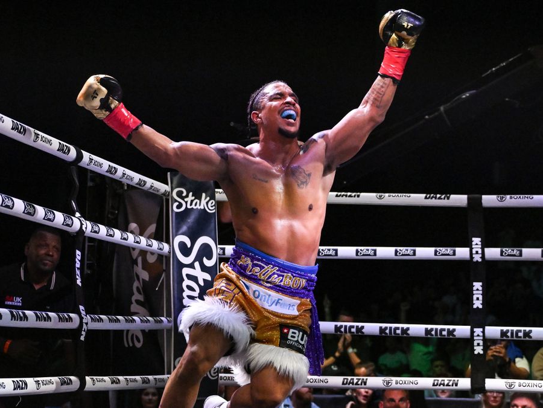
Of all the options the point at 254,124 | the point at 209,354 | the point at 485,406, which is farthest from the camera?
the point at 485,406

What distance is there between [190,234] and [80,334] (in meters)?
0.85

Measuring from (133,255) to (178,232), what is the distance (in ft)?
0.82

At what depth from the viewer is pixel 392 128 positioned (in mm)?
7322

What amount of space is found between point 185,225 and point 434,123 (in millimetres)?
4493

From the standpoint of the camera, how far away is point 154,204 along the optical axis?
3464mm

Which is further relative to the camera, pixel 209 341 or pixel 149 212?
pixel 149 212

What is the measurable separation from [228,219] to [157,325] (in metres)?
0.71

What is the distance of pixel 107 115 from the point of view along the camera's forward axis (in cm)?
261

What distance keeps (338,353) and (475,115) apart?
2906 mm

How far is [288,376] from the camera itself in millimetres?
2551

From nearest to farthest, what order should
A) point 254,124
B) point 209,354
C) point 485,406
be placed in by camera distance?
1. point 209,354
2. point 254,124
3. point 485,406

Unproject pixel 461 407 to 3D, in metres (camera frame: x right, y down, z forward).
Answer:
(1.00, 1.07, 3.89)

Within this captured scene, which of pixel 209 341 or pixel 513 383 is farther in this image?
pixel 513 383

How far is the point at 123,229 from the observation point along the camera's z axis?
10.9 feet

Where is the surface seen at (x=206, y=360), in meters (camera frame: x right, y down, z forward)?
(-0.23, 0.54, 2.53)

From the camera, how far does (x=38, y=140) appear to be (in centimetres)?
245

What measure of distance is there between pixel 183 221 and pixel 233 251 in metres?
0.68

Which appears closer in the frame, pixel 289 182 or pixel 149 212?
pixel 289 182

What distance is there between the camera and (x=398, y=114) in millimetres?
7985

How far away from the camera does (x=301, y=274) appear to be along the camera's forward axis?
2672mm

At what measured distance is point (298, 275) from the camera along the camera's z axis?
8.74ft

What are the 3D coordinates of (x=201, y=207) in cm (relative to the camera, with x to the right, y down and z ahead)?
(-32, 1, 339)
